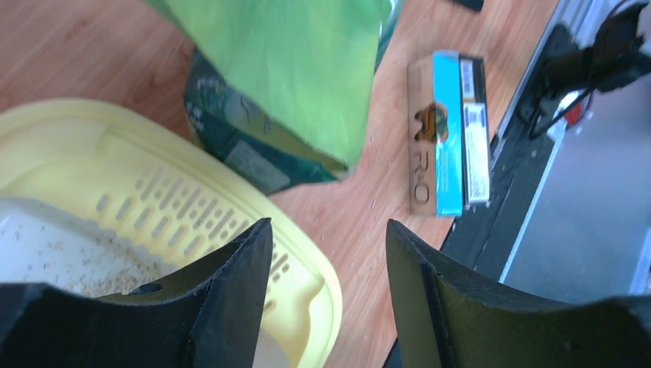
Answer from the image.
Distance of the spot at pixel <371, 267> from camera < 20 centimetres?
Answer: no
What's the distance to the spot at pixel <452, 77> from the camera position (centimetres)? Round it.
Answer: 39 centimetres
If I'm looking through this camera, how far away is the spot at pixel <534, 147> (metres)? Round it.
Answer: 0.52 metres
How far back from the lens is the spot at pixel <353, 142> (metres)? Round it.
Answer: 0.13 metres
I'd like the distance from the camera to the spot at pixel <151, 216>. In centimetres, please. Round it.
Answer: 22 centimetres
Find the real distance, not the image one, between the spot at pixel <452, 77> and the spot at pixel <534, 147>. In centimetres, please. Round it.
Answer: 23 centimetres
